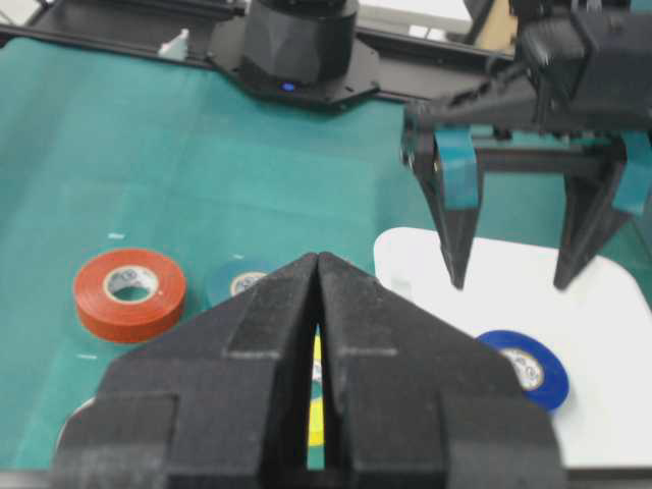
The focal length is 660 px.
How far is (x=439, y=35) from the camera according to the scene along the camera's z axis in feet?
3.959

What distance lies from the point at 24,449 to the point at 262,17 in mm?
499

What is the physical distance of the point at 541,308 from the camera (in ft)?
1.818

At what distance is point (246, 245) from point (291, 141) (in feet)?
0.563

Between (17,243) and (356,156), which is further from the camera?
(356,156)

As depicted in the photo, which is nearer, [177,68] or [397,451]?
[397,451]

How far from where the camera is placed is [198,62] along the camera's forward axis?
0.759m

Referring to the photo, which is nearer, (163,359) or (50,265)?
(163,359)

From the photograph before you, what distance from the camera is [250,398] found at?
0.086 m

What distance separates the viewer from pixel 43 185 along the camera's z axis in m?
0.563

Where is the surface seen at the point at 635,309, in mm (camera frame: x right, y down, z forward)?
(258, 46, 545)

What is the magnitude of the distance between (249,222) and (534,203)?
11.82 inches

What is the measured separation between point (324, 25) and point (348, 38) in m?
0.049

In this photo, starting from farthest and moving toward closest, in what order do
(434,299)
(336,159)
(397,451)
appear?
(336,159), (434,299), (397,451)

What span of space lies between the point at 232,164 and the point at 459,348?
554 millimetres

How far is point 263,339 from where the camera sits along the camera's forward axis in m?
0.103

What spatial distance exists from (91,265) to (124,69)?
1.105ft

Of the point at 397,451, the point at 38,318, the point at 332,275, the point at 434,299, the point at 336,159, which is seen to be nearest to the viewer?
the point at 397,451

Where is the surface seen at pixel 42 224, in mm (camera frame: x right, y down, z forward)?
(-224, -23, 529)

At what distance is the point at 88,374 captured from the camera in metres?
0.434

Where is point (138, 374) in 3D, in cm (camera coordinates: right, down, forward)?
(-2.5, 1.7, 9.1)

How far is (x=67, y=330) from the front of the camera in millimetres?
457

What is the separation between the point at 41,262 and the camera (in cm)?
49.9
